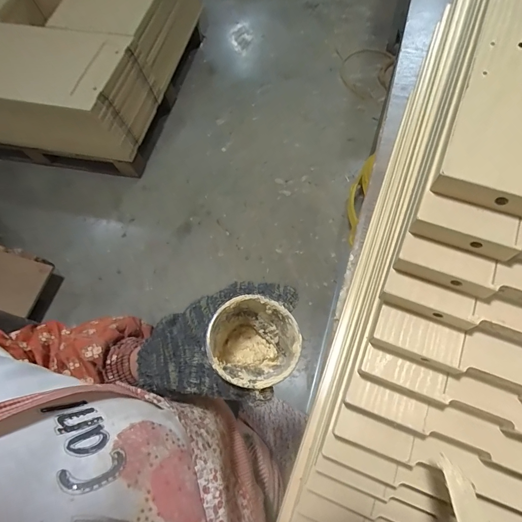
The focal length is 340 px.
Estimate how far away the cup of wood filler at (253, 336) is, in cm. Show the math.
Endpoints: (205, 340), (302, 340)
Physical size ≈ 7.8 cm
Apparent size = 302 - 205 = 97 px
Distance from the camera = focal length × physical size / apparent size = 340 × 7.8 / 97 = 27.3 cm
